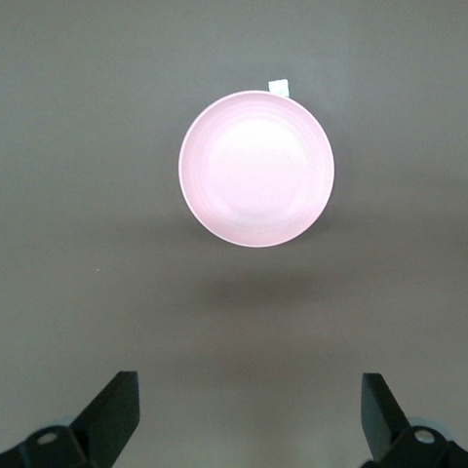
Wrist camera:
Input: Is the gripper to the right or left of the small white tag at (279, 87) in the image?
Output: left
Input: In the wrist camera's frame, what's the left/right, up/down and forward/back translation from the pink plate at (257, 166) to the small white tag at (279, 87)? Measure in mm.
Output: 28 mm to the right, 98 mm up, 18 mm back
